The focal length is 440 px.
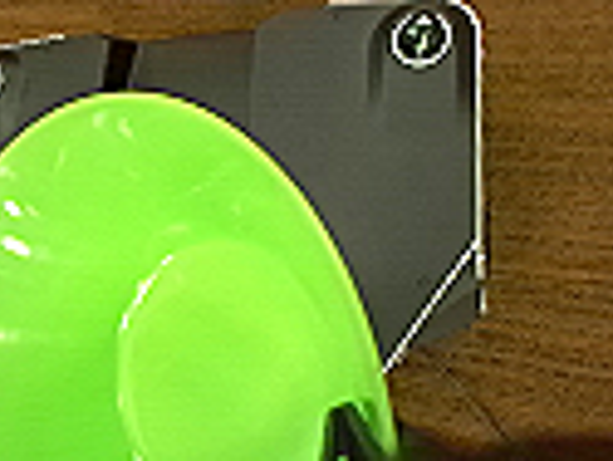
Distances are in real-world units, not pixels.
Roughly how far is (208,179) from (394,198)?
28.8 centimetres

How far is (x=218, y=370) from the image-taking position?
161mm

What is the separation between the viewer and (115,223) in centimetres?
16.9

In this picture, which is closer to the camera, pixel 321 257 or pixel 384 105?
pixel 321 257

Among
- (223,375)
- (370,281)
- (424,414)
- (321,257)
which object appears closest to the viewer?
(321,257)

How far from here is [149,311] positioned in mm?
175

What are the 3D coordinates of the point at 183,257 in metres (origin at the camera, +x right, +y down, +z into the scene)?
(-0.048, 0.011, 0.174)

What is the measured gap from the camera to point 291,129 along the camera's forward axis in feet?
1.474

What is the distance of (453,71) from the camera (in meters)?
0.420

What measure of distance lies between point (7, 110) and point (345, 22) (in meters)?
0.439

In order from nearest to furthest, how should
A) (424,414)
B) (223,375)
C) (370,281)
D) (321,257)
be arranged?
(321,257) → (223,375) → (370,281) → (424,414)

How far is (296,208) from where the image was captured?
0.124m

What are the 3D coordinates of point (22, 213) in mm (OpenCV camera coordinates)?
(-106, -6, 162)

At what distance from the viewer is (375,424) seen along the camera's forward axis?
0.361ft

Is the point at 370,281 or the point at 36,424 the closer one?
the point at 36,424

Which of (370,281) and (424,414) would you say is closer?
(370,281)

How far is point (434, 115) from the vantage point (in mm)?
419

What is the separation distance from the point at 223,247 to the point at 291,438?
0.071 metres

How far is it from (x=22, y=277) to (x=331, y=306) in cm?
12.3

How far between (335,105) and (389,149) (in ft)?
0.236

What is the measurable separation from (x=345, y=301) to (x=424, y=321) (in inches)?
12.17

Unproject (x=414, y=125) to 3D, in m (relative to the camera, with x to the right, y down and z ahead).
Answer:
(0.101, -0.100, 0.421)

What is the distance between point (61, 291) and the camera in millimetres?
171
